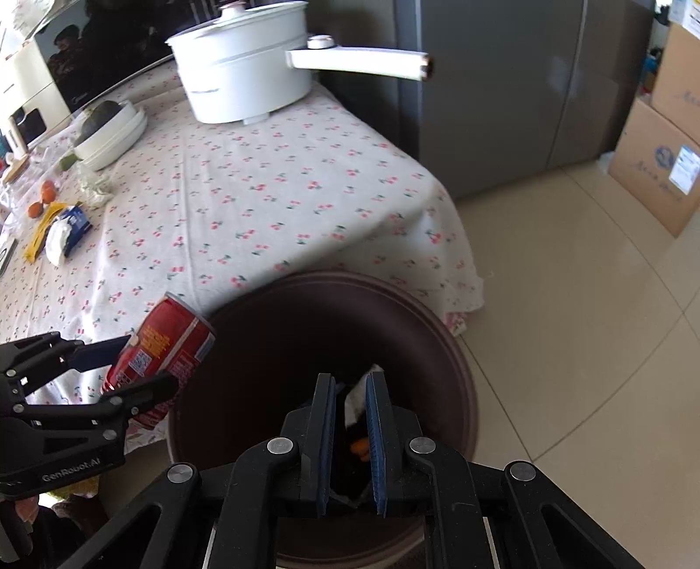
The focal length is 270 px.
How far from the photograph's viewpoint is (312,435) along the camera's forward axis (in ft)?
0.27

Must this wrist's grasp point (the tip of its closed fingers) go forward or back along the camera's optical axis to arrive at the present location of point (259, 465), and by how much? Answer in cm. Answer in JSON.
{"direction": "back", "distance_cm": 6.3}

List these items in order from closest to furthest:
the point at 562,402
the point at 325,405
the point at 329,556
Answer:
the point at 325,405 → the point at 329,556 → the point at 562,402

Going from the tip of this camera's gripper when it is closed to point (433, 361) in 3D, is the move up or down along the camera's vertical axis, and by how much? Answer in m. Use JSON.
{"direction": "down", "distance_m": 0.025}

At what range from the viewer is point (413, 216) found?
30.0cm

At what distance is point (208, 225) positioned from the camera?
0.30 meters

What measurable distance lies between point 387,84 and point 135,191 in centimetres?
47.8

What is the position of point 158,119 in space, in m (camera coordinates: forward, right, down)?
(0.516, -0.426, -0.390)

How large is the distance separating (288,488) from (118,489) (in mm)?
679

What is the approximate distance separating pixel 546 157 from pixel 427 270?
654 millimetres

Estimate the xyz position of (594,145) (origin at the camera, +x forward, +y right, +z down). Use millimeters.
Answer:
(710, 826, -501)

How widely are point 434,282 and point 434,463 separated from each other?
0.29m

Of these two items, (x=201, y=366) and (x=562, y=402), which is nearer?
(x=201, y=366)

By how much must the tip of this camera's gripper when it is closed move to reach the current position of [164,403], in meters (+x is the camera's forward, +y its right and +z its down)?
(0.042, -0.124, 0.037)

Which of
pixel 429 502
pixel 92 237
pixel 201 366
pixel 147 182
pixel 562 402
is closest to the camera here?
pixel 429 502

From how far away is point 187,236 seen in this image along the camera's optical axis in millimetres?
298

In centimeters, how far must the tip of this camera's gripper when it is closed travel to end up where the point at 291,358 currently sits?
26.2

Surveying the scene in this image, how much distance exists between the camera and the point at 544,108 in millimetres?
524

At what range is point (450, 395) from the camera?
9.68 inches

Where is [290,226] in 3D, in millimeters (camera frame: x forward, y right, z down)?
(288, -56, -64)

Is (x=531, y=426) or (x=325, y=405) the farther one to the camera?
(x=531, y=426)

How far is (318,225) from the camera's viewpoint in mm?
285

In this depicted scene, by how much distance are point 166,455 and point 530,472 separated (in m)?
0.63

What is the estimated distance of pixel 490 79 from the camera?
42.8 centimetres

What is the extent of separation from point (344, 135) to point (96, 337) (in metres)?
0.39

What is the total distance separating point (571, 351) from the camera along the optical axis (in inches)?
18.65

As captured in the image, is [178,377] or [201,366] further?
[201,366]
